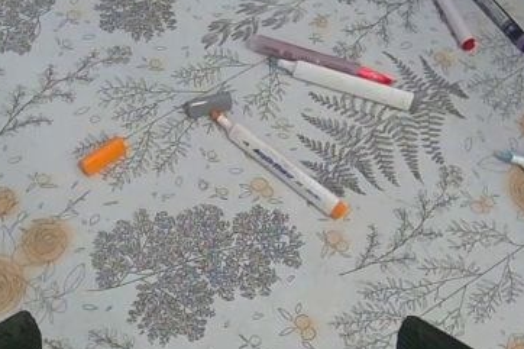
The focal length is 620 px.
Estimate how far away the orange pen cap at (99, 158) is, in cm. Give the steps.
Real span ≈ 3.2 cm
Edges: (82, 170), (124, 142)
Apparent span = √((124 − 82)² + (170 − 142)²) = 50 px
Distance = focal length × real span ÷ apparent span = 620 × 3.2 ÷ 50 = 39.7 cm
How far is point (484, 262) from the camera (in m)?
0.406
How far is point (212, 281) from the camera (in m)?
0.383
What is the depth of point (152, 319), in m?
0.370
